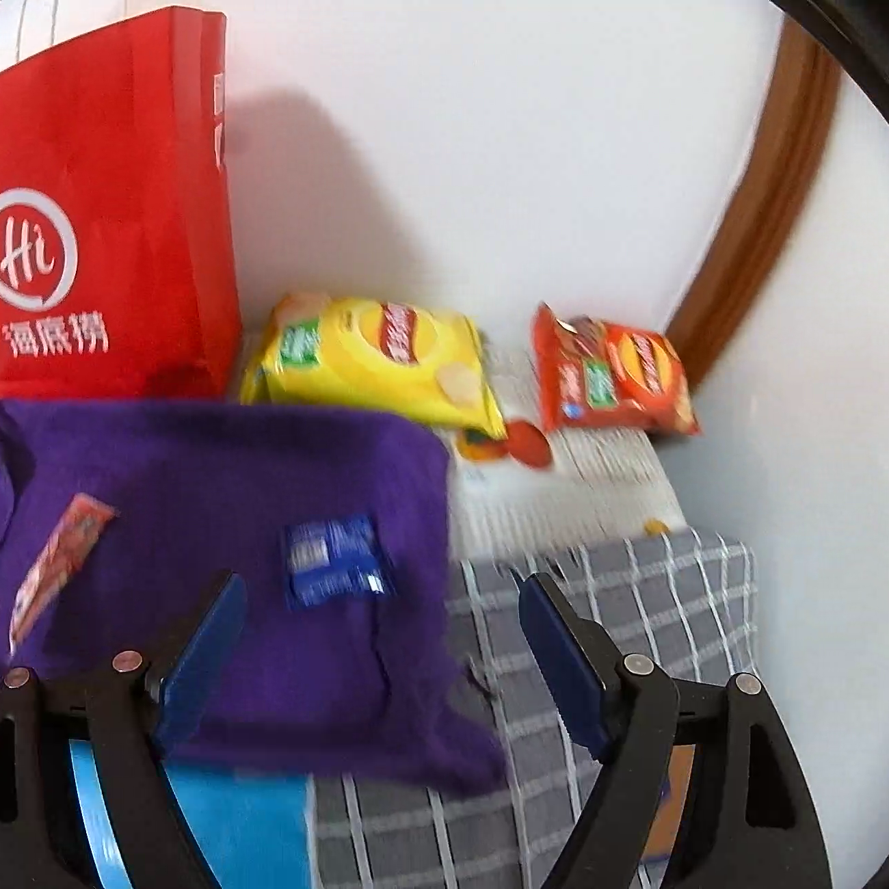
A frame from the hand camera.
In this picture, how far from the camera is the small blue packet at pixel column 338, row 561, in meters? 0.218 m.
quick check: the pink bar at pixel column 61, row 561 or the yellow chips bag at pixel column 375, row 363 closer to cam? The pink bar.
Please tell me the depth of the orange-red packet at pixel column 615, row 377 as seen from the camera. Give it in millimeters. 329 mm.
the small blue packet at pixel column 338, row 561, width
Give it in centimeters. 5.2 cm.
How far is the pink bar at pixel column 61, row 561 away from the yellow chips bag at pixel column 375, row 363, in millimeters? 241 mm.
